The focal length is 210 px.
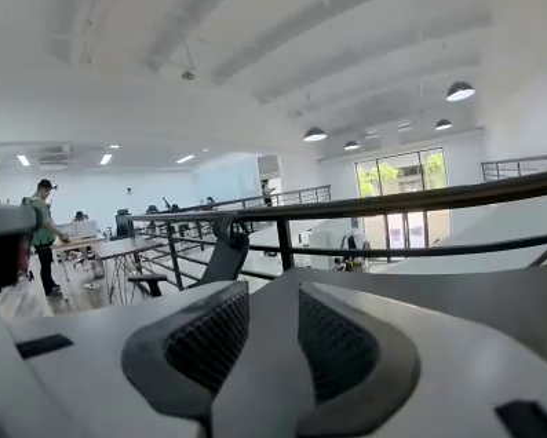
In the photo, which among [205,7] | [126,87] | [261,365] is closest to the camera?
[261,365]

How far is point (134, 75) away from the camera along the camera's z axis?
117.83 inches

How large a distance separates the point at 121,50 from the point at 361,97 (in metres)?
5.759

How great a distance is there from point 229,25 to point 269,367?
13.593 feet

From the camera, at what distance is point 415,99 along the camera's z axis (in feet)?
16.809

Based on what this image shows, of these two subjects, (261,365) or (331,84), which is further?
(331,84)

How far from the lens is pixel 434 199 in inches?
25.34

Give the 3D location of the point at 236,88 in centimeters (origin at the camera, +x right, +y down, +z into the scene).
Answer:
(-100.4, -337.9, 474.5)

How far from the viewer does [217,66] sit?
12.021 feet

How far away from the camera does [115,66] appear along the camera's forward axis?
2.603 meters

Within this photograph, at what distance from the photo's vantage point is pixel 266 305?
2.189 feet

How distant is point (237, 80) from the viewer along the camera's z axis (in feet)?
14.250

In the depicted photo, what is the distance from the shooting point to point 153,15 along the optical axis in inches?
73.62

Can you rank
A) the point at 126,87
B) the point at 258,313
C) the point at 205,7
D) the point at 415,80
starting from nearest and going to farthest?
the point at 258,313, the point at 205,7, the point at 126,87, the point at 415,80

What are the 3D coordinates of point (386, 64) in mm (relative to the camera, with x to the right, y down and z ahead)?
(2717, -3580, 3710)

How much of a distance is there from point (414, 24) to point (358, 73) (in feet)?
6.116

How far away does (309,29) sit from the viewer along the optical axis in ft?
8.561

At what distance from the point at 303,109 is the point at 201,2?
4.422 meters

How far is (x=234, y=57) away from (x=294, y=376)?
477.7 cm

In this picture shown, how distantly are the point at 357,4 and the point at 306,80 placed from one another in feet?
7.831

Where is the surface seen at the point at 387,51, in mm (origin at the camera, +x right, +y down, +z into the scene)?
(2418, -3395, 3132)

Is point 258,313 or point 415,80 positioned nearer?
point 258,313
